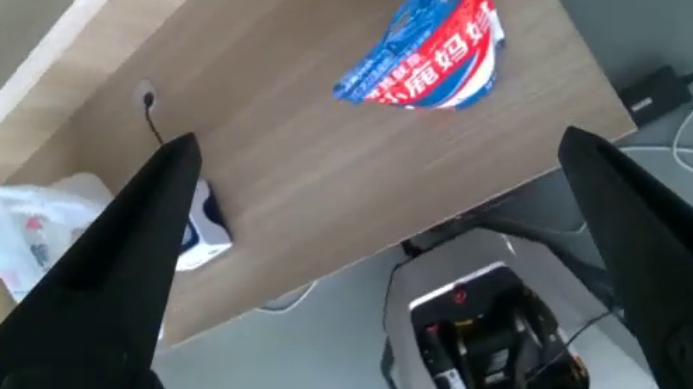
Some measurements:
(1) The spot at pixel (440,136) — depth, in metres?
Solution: It's 0.528 metres away.
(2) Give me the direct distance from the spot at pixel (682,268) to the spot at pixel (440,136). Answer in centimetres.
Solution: About 46.1 centimetres, straight-line.
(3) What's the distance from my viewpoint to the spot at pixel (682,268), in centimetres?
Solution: I'd estimate 7.7 centimetres.
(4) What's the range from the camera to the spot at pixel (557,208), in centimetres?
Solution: It's roughly 113.9 centimetres from the lens.
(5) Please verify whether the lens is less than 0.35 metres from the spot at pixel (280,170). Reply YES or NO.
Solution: NO
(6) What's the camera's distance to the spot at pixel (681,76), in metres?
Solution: It's roughly 1.004 metres from the lens.
